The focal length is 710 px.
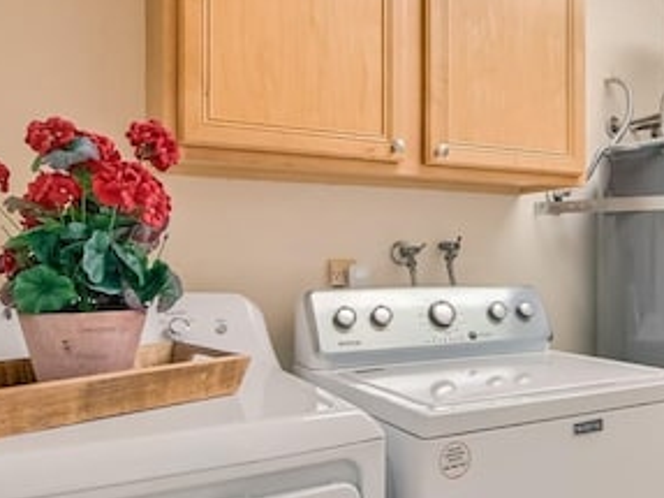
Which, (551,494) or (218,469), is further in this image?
(551,494)

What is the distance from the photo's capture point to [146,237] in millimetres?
1207

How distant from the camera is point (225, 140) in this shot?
1.56m

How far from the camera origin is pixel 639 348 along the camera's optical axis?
1.95m

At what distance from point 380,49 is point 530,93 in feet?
1.42

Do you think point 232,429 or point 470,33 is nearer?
point 232,429

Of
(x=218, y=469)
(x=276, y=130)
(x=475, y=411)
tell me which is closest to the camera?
(x=218, y=469)

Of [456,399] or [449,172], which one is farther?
[449,172]

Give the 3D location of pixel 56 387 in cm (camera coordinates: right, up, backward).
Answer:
(-37, -20, -111)

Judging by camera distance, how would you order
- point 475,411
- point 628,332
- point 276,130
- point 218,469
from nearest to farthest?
point 218,469 → point 475,411 → point 276,130 → point 628,332

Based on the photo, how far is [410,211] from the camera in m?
2.13

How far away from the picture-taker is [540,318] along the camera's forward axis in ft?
6.27

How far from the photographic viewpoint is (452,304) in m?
1.83

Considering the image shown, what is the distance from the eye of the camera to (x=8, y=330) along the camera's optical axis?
5.18 ft

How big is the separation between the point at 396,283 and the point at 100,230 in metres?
1.07

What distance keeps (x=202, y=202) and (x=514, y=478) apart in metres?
1.06

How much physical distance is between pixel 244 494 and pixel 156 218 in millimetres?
435

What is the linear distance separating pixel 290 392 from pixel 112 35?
1021 mm

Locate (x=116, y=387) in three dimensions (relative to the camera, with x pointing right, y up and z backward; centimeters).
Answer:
(-31, -21, -116)

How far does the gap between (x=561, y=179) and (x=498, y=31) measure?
0.44 m

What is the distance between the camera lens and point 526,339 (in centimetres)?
189

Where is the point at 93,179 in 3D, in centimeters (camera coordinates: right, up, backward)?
(-34, 10, -115)

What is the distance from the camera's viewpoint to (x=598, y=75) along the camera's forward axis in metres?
2.39
